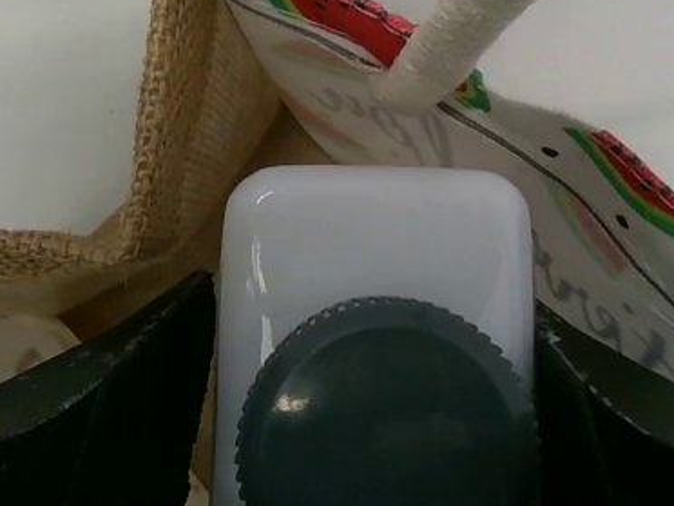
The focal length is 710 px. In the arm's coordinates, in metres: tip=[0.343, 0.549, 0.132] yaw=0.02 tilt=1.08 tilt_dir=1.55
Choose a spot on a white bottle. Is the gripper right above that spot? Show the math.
White bottle: pixel (375, 448)
Spot straight below the gripper: (344, 280)
Gap right in the image ≈ 0.000 m
Gap up in the image ≈ -0.024 m
Image right, in the arm's axes = (cos(yaw), sin(yaw)) = (cos(0.02), sin(0.02)) = (1.000, 0.020)
Image up, in the arm's axes = (-sin(yaw), cos(yaw)) = (-0.020, 1.000)
Move = gap right * image right + gap up * image up = 0.000 * (1.000, 0.020) + (-0.024) * (-0.020, 1.000) = (0.000, -0.024) m
Goal = tip + move = (0.343, 0.549) + (0.000, -0.024) = (0.343, 0.525) m
Distance to move = sqrt(0.000^2 + (-0.024)^2) = 0.024 m
Lined up (within 0.02 m)? 0.024 >= 0.02, so no
